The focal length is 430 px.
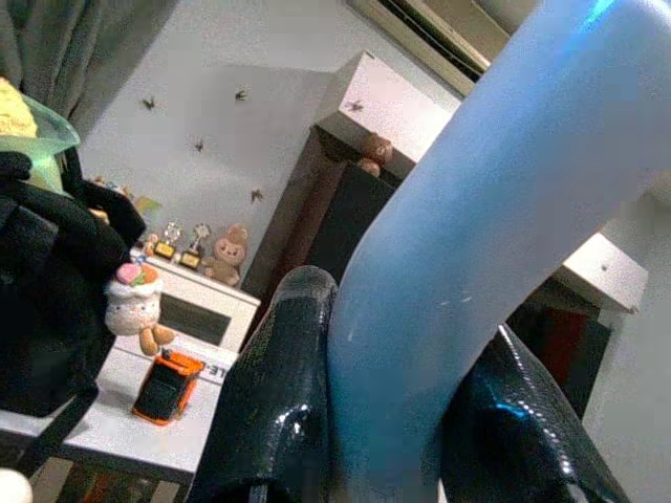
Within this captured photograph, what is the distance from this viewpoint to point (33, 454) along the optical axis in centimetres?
43.6

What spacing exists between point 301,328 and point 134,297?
21.19 inches

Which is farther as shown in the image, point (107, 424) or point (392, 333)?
point (107, 424)

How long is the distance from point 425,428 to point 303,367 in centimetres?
2.1

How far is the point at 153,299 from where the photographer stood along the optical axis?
565 millimetres

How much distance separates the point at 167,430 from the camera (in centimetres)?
60.4

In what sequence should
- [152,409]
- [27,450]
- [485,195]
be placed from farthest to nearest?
[152,409]
[27,450]
[485,195]

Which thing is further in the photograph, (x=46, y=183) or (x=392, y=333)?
(x=46, y=183)

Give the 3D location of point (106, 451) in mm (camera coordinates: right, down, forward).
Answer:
(-265, 239, 492)

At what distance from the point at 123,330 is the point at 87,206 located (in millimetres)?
165

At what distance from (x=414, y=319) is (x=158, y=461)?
575 mm

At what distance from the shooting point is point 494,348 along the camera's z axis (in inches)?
2.58

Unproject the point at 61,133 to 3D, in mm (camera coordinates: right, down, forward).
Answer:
(-324, -133, 502)

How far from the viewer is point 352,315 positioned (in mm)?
63

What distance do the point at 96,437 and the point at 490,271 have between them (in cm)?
59.0

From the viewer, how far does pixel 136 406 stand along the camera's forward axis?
1.957ft

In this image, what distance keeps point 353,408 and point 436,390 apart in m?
0.012

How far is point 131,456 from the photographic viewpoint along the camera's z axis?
0.505 meters

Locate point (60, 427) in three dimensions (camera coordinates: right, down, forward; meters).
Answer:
(-0.294, 0.195, 0.455)

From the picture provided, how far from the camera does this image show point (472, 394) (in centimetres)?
6.0

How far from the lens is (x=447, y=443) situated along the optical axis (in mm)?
65

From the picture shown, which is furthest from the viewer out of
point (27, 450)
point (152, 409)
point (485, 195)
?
point (152, 409)

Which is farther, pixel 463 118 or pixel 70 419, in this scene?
pixel 70 419
